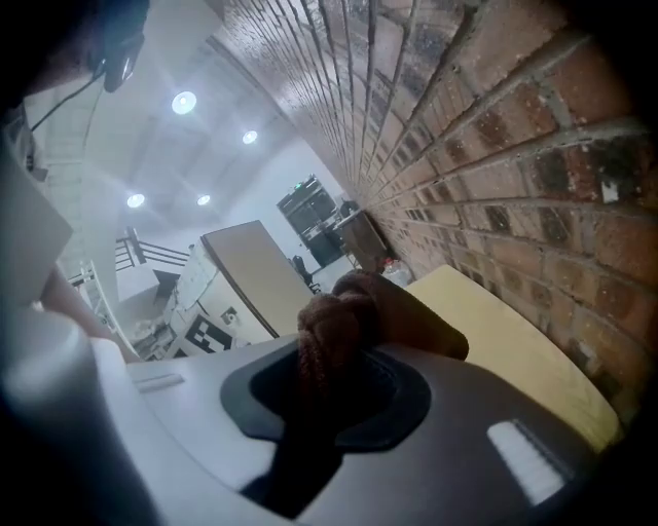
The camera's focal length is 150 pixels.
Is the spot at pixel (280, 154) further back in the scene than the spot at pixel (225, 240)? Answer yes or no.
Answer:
Yes
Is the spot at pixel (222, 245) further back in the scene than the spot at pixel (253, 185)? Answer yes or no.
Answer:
No
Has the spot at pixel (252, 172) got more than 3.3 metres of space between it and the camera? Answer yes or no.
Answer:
Yes
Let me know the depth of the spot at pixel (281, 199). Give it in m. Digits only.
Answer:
5.33
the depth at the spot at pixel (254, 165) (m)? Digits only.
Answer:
4.82
